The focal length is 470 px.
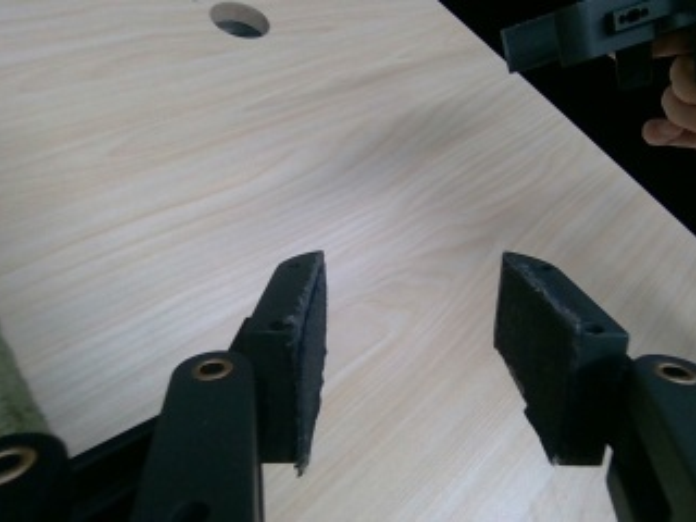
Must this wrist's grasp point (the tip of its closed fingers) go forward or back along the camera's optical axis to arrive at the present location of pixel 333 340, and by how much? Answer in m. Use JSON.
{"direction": "forward", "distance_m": 0.160}

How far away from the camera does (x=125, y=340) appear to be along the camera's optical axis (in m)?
0.242

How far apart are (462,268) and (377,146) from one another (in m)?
0.119

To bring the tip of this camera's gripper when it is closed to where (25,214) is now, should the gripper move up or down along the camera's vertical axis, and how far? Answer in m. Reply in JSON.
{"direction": "up", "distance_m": 0.033}

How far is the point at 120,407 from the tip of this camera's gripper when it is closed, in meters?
0.177

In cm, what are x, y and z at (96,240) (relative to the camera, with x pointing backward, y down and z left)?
(-26.6, -1.1, 13.8)

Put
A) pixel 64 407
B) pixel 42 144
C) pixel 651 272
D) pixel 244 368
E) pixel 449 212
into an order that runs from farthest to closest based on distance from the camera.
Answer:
1. pixel 651 272
2. pixel 449 212
3. pixel 42 144
4. pixel 64 407
5. pixel 244 368

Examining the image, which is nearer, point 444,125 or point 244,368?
point 244,368

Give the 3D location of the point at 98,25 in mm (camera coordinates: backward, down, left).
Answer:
(-353, -173, 182)

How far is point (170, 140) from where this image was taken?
31.6 centimetres

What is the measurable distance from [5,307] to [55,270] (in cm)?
2.8

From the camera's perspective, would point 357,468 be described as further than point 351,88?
No

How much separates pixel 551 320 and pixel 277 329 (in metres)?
0.045

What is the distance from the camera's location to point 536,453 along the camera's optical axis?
27.2 centimetres

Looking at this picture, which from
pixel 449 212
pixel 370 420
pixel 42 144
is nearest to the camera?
pixel 370 420

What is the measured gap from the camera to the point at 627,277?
379mm

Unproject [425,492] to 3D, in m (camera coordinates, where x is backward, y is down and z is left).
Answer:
(-0.243, 0.121, -0.040)

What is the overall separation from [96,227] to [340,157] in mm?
169

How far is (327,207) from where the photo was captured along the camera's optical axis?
0.324 metres

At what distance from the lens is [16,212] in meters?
0.262

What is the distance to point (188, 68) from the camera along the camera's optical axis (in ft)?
1.170

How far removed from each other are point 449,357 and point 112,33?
0.332 m

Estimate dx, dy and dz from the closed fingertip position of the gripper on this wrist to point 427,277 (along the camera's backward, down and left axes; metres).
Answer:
(-0.205, 0.004, -0.039)

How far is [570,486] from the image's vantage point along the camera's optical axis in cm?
26.8

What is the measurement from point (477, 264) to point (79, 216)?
10.00 inches

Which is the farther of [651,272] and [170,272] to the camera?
[651,272]

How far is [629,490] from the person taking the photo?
6.6 centimetres
